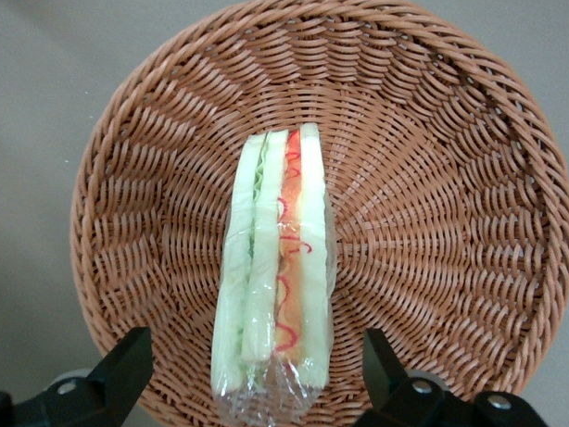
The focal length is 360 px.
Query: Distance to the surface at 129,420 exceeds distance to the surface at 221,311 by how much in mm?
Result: I'd say 135mm.
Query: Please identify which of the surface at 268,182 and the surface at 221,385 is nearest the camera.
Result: I'd say the surface at 221,385.
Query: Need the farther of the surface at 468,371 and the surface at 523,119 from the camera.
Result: I think the surface at 468,371.
